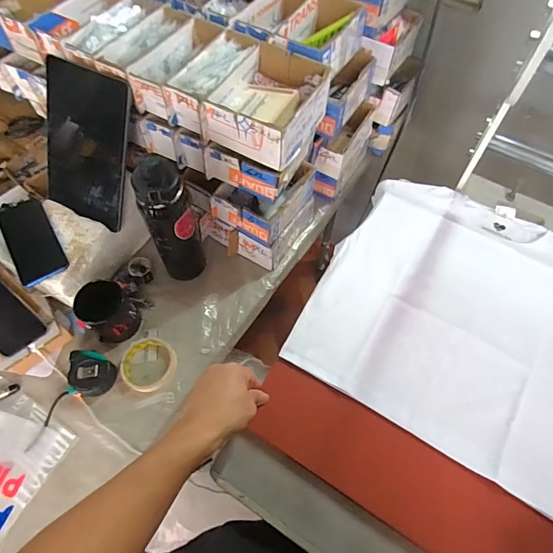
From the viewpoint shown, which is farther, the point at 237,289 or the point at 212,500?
the point at 212,500

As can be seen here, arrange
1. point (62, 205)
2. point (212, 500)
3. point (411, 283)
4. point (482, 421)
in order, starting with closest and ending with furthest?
point (482, 421)
point (411, 283)
point (62, 205)
point (212, 500)

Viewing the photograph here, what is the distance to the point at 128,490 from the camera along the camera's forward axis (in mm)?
377

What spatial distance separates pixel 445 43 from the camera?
883mm

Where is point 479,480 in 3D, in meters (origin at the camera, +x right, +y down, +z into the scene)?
(0.256, 0.258, 0.500)

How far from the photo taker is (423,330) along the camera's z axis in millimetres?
599

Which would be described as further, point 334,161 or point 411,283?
point 334,161

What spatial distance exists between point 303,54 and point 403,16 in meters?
0.36

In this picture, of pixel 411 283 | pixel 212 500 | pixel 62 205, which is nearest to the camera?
pixel 411 283

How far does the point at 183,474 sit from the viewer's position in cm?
41.0

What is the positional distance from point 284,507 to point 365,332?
25.9 centimetres

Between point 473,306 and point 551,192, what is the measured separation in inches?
23.50

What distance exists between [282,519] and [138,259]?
55.2cm

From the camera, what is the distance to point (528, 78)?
41.9 cm

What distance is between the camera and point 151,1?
0.73 metres

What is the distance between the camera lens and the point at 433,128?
3.361 ft

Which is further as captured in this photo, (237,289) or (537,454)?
(237,289)

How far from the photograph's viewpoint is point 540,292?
2.069 feet

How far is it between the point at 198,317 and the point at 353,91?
50.6cm

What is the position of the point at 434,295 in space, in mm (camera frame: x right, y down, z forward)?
(250, 30, 629)

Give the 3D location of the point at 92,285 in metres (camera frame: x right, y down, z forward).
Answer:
(-0.317, 0.016, 0.683)

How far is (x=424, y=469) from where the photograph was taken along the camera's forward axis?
51.0cm

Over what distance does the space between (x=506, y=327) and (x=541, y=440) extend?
16.1 cm
